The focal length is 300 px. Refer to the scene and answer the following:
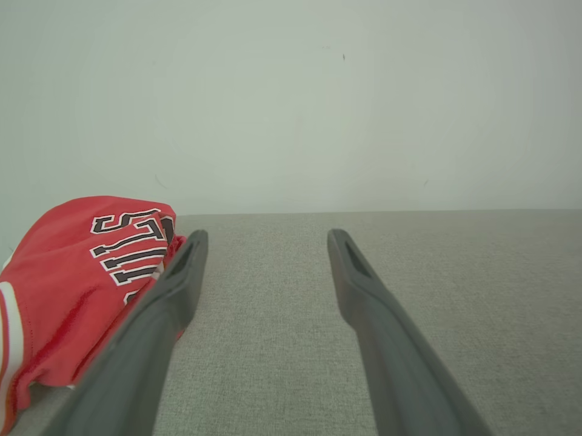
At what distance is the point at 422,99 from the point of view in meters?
0.591

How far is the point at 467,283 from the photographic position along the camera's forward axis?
0.310 metres

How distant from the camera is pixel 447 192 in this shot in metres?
0.663

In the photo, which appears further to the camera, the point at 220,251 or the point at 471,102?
the point at 471,102

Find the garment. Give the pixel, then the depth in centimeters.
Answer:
(51, 303), 18.8 centimeters

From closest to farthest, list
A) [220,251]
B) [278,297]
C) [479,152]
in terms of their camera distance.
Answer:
[278,297] < [220,251] < [479,152]

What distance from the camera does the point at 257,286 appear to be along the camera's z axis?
312 mm

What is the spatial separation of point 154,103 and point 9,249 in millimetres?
615

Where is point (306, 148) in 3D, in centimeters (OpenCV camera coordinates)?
(3.2, -14.8, 62.8)

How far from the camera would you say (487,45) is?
1.821 ft

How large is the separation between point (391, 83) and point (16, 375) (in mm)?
669

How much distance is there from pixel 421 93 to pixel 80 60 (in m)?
0.680

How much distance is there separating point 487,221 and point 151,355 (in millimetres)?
503

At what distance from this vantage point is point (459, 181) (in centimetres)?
65.4

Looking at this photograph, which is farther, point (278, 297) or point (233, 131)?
point (233, 131)

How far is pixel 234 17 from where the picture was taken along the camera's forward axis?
1.759 ft

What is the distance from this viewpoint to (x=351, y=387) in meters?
0.214

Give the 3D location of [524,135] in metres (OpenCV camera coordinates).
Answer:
(0.467, -0.166, 0.615)
